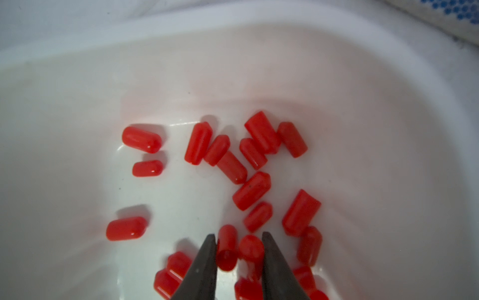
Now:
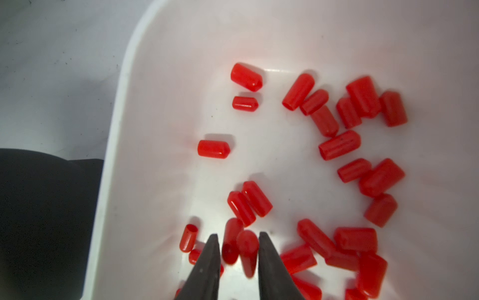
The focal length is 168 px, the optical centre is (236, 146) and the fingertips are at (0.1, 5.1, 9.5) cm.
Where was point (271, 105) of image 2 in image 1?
[178, 161]
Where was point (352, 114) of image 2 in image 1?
[255, 155]
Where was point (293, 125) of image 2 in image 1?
[205, 177]
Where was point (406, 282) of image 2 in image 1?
out of view
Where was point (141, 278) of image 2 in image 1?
out of view
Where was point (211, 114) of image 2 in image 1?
[118, 186]
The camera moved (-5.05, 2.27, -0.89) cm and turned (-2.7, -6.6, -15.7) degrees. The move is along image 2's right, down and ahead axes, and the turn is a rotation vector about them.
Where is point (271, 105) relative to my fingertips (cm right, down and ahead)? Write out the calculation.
In image 1: (178, 161)
Lens distortion: small
Without the rotation = (178, 161) rotated by (2.7, 6.6, 15.7) degrees = (198, 140)
Shift in x = 198 − 271 = -73 px
Pixels from centre = 198 − 236 = -38 px
Depth = (focal length × move right − pixels from centre × move ahead) / shift = (168 × (-5.05) − (-38) × (-0.89)) / (-73) = (-848.4 − 33.82) / (-73) = -882.22 / (-73) = 12.1 cm
Right of the camera ≈ 2.5 cm
Down from the camera ≈ -2.8 cm
From the fingertips = (right, down, depth) − fingertips = (2.5, -2.8, 12.1) − (0.1, 5.1, 9.5) = (2.4, -7.9, 2.6) cm
Between the fingers? no
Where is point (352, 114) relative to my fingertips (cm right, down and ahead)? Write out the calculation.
In image 1: (255, 155)
Lens distortion: small
Without the rotation = (255, 155) rotated by (2.7, 6.6, 15.7) degrees = (273, 155)
Shift in x = 273 − 352 = -79 px
Pixels from centre = 273 − 236 = 37 px
Depth = (focal length × move right − pixels from centre × move ahead) / shift = (168 × (-5.05) − 37 × (-0.89)) / (-79) = (-848.4 − (-32.93)) / (-79) = -815.47 / (-79) = 10.3 cm
Right of the camera ≈ 7.1 cm
Down from the camera ≈ -1.8 cm
From the fingertips = (right, down, depth) − fingertips = (7.1, -1.8, 10.3) − (0.1, 5.1, 9.5) = (7.0, -6.9, 0.8) cm
Between the fingers? no
